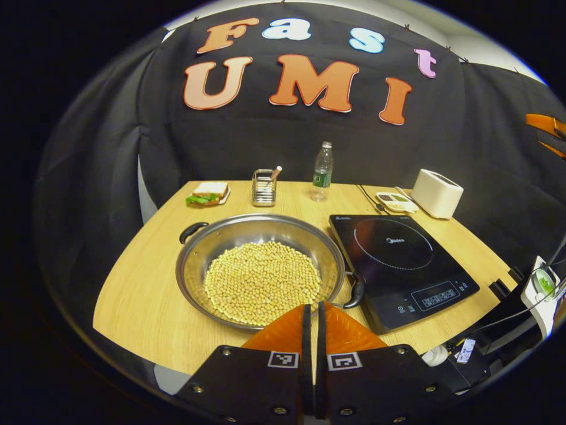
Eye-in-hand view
The actual distance between the pot near (x=260, y=268) and the spot at pixel (x=204, y=190) is close to 37cm.
From the viewpoint of this photo, the pot near (x=260, y=268) is 33cm away.
The depth offset of the spot at pixel (x=163, y=147) relative to the spot at pixel (x=348, y=222) is 31cm.
The direct distance between the spot at pixel (x=404, y=123) and the cooktop near (x=402, y=262) works out to 80cm.
The segment joining the spot at pixel (x=348, y=222) and the spot at pixel (x=163, y=147) has a length of 90cm.
Looking at the cooktop near (x=402, y=262) and the spot at pixel (x=404, y=123), what sits nearer the lens is the cooktop near (x=402, y=262).
Checking the spot at pixel (x=267, y=265) against the spot at pixel (x=204, y=190), the one with less depth is the spot at pixel (x=267, y=265).
The spot at pixel (x=267, y=224) is at a depth of 39cm.
